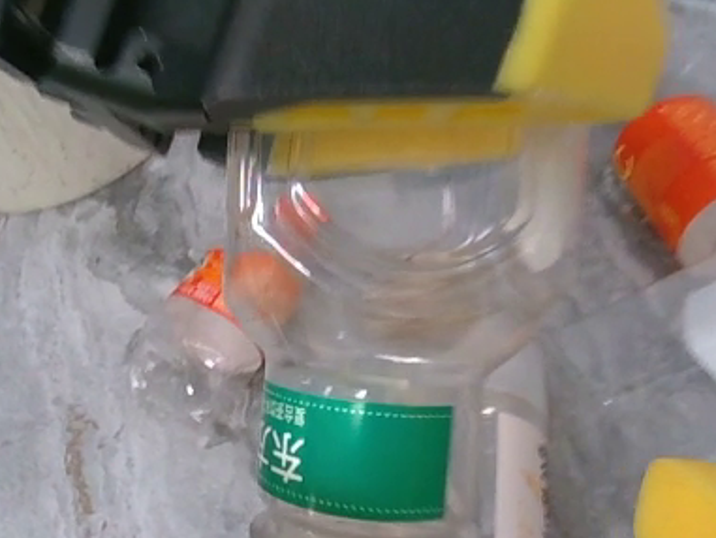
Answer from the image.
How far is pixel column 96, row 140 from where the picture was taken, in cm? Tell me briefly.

In camera coordinates, pixel column 96, row 140 has a depth of 51.4 cm.

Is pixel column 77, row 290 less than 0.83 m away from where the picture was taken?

yep

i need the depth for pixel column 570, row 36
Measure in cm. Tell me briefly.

The depth of pixel column 570, row 36 is 9.8 cm.

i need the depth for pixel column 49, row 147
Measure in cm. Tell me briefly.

Seen from the camera, pixel column 49, row 147 lies at a depth of 49.8 cm.

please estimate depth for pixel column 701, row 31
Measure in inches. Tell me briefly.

The estimated depth of pixel column 701, row 31 from the camera is 19.8 in.

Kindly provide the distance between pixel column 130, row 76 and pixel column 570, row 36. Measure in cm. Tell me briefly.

Pixel column 130, row 76 and pixel column 570, row 36 are 5.8 cm apart.

